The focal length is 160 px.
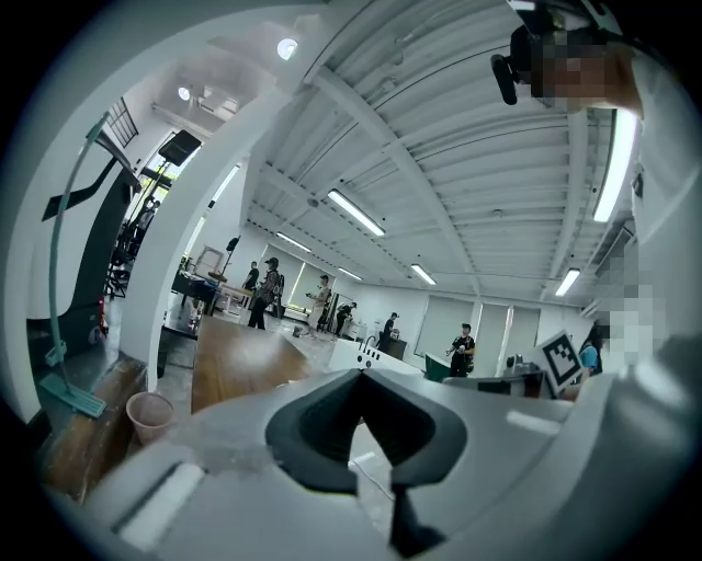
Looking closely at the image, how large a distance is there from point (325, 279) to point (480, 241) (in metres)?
3.680

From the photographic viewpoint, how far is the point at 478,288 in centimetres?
388.3

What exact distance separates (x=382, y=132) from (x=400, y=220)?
1701mm

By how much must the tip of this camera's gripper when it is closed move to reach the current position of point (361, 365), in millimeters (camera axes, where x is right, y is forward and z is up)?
(84, 2340, -1215)

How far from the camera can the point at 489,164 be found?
1.242 m

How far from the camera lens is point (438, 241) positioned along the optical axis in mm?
3001

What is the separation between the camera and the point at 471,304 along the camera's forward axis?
4253 mm

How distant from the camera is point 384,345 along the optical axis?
191.45 inches

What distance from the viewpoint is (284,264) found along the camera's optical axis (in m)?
5.415

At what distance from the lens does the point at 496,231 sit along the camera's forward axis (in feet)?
6.896

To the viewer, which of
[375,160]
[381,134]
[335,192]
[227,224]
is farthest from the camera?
[227,224]

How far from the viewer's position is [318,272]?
549.0 cm

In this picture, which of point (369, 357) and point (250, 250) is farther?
point (250, 250)

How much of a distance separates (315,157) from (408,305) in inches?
178.90

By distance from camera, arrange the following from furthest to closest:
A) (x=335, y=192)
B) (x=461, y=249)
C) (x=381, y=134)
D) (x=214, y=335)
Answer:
(x=461, y=249)
(x=335, y=192)
(x=381, y=134)
(x=214, y=335)

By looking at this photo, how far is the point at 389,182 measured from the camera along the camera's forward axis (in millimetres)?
2067

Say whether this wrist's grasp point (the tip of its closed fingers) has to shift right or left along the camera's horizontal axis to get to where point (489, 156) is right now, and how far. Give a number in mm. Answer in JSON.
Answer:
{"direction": "right", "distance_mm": 1359}

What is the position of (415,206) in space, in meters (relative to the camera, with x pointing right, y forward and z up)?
(0.929, 2.363, 1.224)

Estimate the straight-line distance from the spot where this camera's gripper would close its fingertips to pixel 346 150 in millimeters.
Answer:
2437

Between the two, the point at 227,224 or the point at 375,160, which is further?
the point at 227,224

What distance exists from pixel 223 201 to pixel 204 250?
1.773 metres

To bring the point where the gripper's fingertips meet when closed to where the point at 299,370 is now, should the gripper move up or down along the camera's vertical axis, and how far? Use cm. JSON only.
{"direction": "down", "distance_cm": 36.8}

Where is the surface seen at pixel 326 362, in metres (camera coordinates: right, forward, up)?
(-0.565, 3.016, -1.503)

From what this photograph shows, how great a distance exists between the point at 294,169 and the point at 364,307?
4.495m

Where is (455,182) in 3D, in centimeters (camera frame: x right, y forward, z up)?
(122.7, 166.1, 125.9)

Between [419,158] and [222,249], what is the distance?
5.980m

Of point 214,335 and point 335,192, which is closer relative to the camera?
point 214,335
